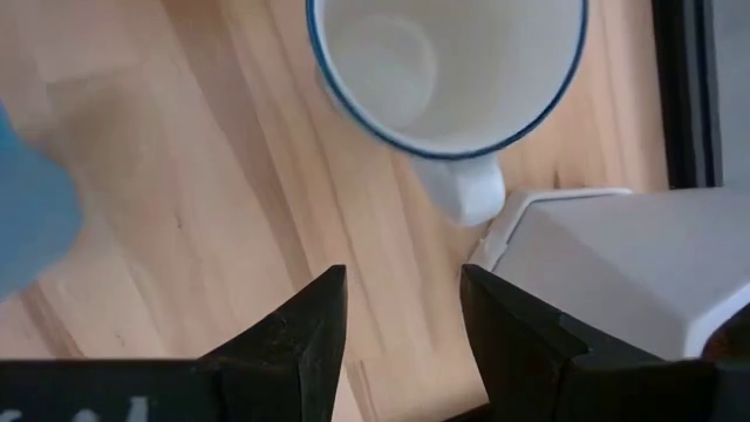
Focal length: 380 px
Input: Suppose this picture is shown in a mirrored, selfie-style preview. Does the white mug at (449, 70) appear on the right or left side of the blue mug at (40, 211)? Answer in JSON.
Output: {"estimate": "left"}
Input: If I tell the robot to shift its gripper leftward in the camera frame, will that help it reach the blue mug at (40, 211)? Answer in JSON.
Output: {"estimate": "yes"}
